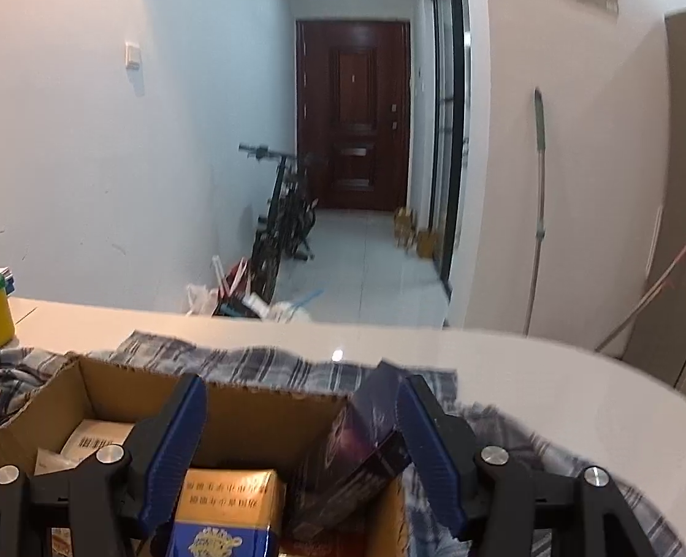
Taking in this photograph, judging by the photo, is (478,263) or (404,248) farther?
(404,248)

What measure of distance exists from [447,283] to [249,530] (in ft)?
8.000

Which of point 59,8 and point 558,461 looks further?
point 59,8

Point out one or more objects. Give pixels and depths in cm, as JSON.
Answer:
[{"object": "hallway door", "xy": [352, 113], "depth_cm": 374.5}, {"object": "cardboard box", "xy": [238, 413], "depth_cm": 20.5}]

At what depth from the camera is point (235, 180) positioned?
219.8 centimetres

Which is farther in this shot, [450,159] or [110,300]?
[450,159]

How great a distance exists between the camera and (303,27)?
3.390 meters

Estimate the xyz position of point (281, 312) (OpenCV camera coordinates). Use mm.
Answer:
(-263, 147, 1596)

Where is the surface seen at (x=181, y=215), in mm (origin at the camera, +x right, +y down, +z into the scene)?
(-714, -286, 1562)

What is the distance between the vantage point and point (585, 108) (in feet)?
3.805

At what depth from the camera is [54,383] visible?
0.182m

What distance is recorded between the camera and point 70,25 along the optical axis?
67.0cm

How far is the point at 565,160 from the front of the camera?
1247 millimetres

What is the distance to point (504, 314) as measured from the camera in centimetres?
149.4

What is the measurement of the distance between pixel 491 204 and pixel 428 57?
2171mm

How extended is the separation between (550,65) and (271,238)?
160.8cm

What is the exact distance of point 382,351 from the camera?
16.56 inches

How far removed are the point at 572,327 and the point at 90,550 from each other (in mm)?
1819
